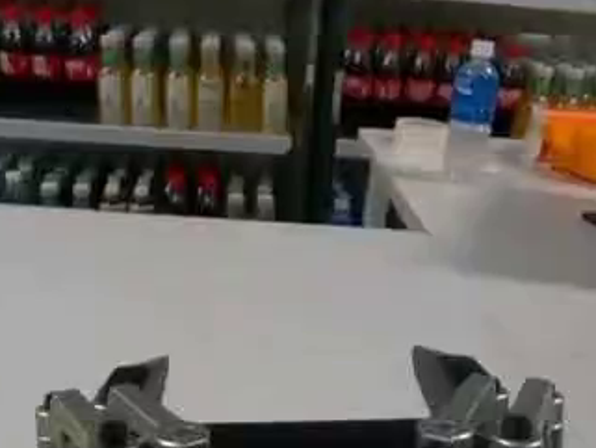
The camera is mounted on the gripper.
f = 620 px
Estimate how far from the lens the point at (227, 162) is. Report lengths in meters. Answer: 1.595 m
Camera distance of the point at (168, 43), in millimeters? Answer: 1377 mm
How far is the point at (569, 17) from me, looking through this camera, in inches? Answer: 66.6 in
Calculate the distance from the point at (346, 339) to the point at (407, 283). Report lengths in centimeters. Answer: 13.2 cm
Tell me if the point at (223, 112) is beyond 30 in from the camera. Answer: yes
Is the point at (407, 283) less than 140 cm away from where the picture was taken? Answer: yes
